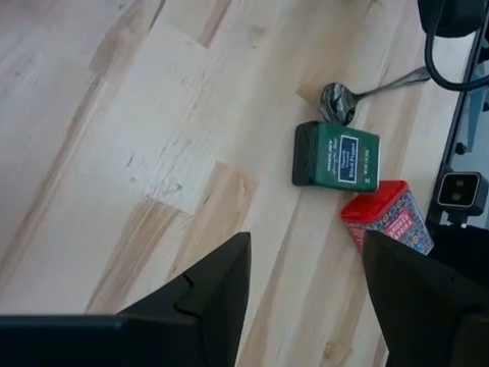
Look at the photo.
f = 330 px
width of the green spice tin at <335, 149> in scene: 5.7 centimeters.
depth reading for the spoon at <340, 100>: 32.0 centimeters.
